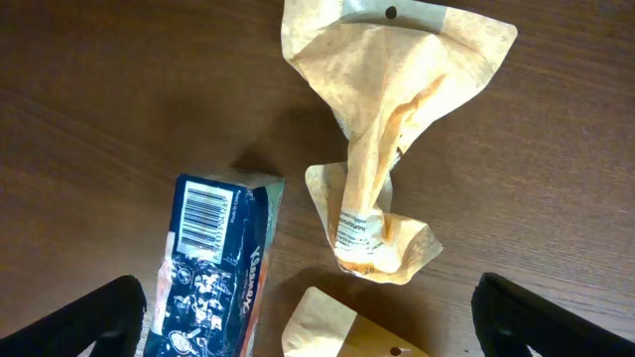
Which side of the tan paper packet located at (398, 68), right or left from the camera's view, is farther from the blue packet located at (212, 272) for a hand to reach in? right
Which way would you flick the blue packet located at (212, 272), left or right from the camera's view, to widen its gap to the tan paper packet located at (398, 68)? left
